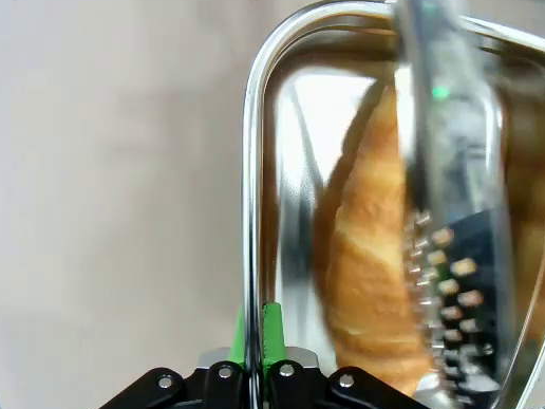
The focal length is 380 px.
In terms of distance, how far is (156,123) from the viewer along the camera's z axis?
25.5 cm

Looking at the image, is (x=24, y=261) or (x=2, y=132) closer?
(x=2, y=132)

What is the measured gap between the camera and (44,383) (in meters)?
0.301

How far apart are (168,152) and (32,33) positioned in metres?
0.152

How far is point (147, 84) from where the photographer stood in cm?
25.0

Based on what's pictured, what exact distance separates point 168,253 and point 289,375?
0.191 m

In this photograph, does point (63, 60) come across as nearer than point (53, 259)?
Yes

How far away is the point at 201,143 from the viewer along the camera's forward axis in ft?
0.851

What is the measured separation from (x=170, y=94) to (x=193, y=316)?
16.7 cm

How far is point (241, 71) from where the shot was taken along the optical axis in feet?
0.820

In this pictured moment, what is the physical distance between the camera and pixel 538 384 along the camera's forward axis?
0.318 m

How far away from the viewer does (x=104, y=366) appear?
0.296m

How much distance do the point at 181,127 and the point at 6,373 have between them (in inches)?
12.15

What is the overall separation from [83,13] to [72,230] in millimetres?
166

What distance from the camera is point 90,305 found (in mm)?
283

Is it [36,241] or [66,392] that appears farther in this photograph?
[66,392]

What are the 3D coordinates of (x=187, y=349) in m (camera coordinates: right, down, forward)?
(-0.070, 0.117, 0.293)

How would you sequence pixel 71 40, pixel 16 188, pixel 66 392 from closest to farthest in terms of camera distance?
1. pixel 71 40
2. pixel 16 188
3. pixel 66 392

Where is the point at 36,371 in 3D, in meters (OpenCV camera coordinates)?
(-0.230, 0.158, 0.298)

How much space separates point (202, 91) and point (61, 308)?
0.211 m

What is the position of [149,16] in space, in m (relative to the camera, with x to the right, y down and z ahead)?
(-0.086, -0.133, 0.239)

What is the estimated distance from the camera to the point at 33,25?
0.771 ft

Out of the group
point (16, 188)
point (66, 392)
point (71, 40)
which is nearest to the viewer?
point (71, 40)
